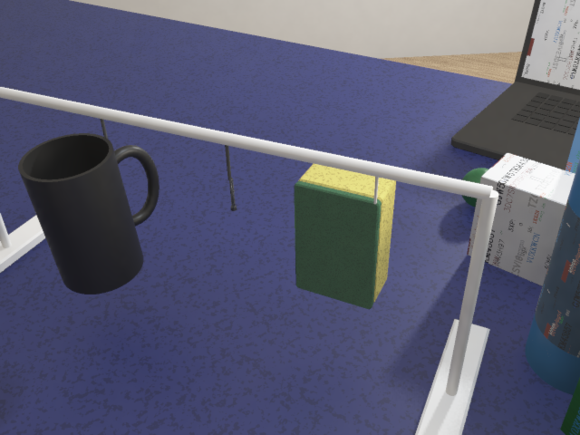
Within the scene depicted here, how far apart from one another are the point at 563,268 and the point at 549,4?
1.954ft

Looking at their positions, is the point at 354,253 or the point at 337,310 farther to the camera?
the point at 337,310

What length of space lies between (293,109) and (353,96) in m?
0.10

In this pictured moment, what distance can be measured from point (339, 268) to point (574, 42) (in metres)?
0.64

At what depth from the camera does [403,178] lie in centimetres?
37.3

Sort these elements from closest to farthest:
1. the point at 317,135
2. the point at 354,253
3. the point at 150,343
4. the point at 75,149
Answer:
the point at 354,253 → the point at 75,149 → the point at 150,343 → the point at 317,135

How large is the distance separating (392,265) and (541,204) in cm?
15.0

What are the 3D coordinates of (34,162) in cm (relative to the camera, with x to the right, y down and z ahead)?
(-19.7, -4.2, 46.8)

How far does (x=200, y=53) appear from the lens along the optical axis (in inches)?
43.67

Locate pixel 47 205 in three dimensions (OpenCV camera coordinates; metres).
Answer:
(-0.176, -0.009, 0.441)

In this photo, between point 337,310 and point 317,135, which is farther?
point 317,135

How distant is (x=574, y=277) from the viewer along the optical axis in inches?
16.60

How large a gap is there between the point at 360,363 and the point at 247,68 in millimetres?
677

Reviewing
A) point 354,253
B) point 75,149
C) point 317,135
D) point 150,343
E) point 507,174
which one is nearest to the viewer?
point 354,253

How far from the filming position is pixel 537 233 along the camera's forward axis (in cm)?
54.9

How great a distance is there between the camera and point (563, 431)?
1.445ft

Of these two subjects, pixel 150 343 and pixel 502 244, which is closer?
pixel 150 343

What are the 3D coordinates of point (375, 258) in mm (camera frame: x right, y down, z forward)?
(60, 29, 422)

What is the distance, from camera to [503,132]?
31.65 inches

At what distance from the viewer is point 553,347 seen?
18.12 inches

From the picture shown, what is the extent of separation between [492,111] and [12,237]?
25.34 inches

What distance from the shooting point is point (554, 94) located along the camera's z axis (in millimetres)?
900

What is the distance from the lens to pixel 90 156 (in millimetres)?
490
